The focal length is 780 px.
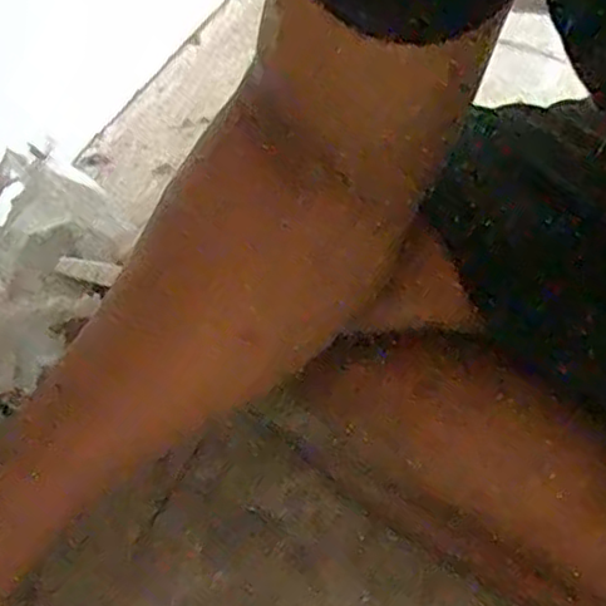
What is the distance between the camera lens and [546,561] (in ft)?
1.36

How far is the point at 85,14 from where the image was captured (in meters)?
0.60

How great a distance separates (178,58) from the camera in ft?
2.30

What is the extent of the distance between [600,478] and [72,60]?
1.527 ft

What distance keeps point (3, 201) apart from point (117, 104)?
149 mm

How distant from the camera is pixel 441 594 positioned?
41.6 cm

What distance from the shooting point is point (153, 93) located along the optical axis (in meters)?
0.68

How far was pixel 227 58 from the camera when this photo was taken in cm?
71.4

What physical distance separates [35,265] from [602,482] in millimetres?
341

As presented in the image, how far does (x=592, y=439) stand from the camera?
0.42 meters

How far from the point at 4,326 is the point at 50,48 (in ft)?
0.84

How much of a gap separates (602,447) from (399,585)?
0.13 m

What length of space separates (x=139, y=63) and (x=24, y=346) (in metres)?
0.34

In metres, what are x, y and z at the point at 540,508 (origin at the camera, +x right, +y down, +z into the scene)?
(0.126, 0.111, 0.418)

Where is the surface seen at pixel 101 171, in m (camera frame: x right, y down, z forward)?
(-0.157, -0.101, 0.608)

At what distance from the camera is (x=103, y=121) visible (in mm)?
643

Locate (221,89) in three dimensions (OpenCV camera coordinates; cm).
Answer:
(-7.1, -18.0, 69.1)

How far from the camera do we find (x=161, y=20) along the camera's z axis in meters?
0.68
